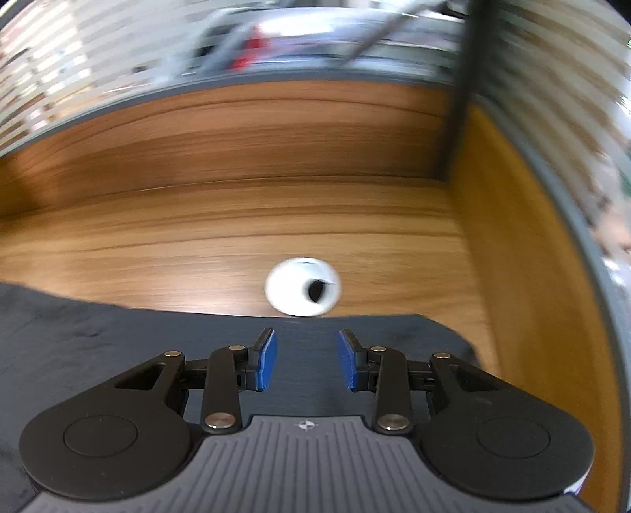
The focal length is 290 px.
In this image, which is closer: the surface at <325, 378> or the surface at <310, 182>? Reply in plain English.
The surface at <325, 378> is nearer the lens.
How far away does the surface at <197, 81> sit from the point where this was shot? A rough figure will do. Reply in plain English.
It's about 25 cm away.
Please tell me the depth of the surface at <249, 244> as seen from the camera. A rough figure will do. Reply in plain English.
Approximately 30 cm.
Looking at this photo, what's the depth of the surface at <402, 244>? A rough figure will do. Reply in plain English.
Its depth is about 29 cm.
